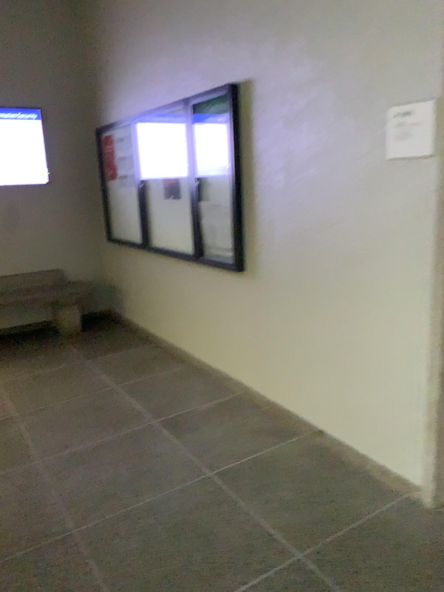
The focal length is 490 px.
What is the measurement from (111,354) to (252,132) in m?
2.34

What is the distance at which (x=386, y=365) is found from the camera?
2271 mm

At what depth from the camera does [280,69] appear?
258 centimetres

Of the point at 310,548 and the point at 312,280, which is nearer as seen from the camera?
the point at 310,548

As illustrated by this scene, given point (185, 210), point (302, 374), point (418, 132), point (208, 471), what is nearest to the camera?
point (418, 132)

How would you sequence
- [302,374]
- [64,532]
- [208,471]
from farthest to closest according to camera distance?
[302,374] → [208,471] → [64,532]

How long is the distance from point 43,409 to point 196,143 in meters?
2.07

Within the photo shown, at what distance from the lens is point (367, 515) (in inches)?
83.0

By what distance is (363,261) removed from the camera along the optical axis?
2.30 meters

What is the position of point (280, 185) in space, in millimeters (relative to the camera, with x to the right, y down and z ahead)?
(327, -581, 2732)

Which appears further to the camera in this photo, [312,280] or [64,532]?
[312,280]

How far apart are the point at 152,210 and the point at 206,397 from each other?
173 cm

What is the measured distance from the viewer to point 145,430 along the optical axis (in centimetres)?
293

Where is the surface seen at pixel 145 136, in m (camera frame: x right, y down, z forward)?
(-0.63, -1.27, 4.09)

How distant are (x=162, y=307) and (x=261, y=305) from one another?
1.51 m

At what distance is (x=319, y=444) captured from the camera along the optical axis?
8.81 ft

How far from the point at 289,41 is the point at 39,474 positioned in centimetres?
256

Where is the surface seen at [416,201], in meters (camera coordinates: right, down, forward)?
(0.79, -0.36, 2.00)

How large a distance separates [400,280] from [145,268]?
2848mm

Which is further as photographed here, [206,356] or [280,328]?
[206,356]

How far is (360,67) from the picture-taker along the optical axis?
2.13 m

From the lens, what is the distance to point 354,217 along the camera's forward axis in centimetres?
230

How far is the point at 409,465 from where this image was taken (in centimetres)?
223
